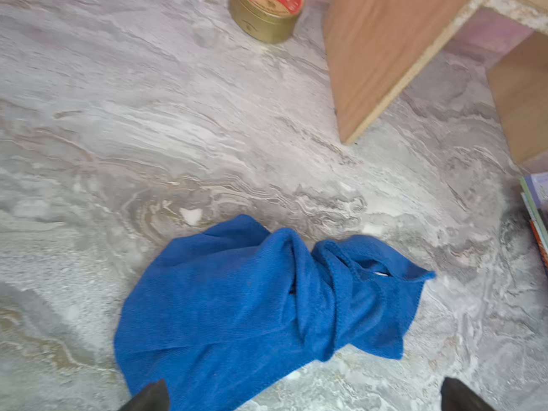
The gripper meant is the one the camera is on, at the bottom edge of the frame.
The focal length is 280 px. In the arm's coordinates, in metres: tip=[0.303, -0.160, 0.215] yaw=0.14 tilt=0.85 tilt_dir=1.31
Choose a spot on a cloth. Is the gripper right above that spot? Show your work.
Cloth: at (239, 307)
Where the gripper would land: (222, 351)
Offset right in the picture ≈ 0.008 m
Offset up in the picture ≈ 0.035 m
Picture right, in the arm's axes = (cos(yaw), sin(yaw)) = (cos(0.14), sin(0.14)) = (0.990, 0.140)
Picture up, in the arm's axes = (-sin(yaw), cos(yaw)) = (-0.140, 0.990)
Move = offset right × picture right + offset up × picture up = 0.008 × (0.990, 0.140) + 0.035 × (-0.140, 0.990) = (0.003, 0.036) m
New position = tip + move = (0.303, -0.160) + (0.003, 0.036) = (0.306, -0.124) m
Length of the move = √(0.003² + 0.036²) = 0.036 m
Lined up (within 0.02 m)? 0.036 ≥ 0.02, so no
